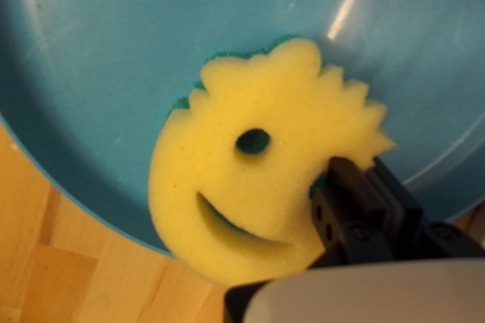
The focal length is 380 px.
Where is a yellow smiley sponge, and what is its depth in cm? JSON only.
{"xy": [273, 116], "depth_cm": 14.4}
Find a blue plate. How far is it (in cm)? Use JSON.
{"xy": [86, 65], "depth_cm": 16.4}
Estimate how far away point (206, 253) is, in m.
0.167
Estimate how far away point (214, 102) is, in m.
0.143
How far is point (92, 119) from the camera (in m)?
0.176
